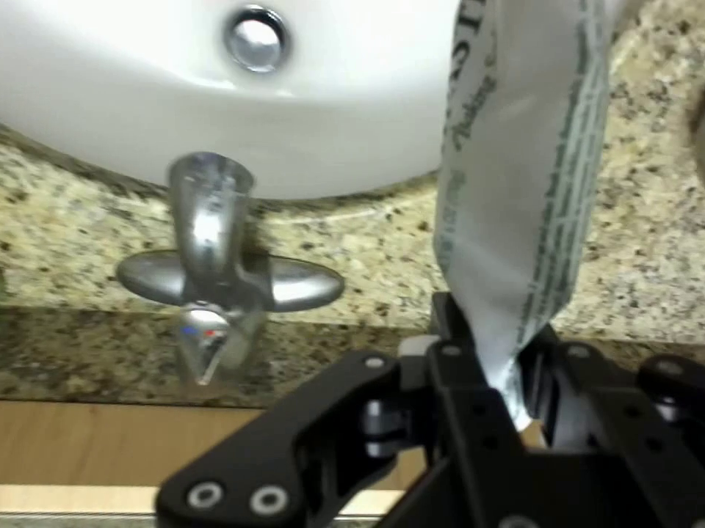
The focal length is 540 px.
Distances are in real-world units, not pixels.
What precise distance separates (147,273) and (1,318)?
4.71 inches

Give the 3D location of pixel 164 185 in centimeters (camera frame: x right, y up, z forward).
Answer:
(-12.4, 5.3, 36.9)

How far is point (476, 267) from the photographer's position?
0.436 ft

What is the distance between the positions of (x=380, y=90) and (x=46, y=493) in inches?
13.81

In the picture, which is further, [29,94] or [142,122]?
[142,122]

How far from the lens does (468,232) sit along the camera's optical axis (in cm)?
13.1

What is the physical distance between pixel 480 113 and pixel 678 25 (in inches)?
9.26

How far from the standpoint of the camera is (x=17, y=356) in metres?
0.40

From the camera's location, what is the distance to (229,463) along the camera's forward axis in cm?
9.0

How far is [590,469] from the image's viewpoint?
8.9cm

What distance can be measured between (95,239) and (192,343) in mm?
130

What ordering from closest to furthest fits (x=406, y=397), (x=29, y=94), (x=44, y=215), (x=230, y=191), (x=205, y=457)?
(x=205, y=457) < (x=406, y=397) < (x=230, y=191) < (x=29, y=94) < (x=44, y=215)

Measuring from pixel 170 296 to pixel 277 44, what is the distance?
20.6 centimetres

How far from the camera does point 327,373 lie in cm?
11.6

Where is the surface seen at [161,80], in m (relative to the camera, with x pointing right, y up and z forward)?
(-0.139, 0.134, 0.405)

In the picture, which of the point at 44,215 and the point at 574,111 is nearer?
the point at 574,111

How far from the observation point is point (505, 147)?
4.62 inches

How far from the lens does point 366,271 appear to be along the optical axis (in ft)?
1.33

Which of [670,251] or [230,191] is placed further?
[670,251]

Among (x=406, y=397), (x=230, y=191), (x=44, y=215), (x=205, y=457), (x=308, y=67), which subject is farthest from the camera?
(x=308, y=67)

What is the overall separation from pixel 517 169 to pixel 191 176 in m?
0.20

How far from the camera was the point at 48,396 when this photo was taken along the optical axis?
376 mm

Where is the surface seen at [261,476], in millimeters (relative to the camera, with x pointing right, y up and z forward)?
(-14, -34, 87)
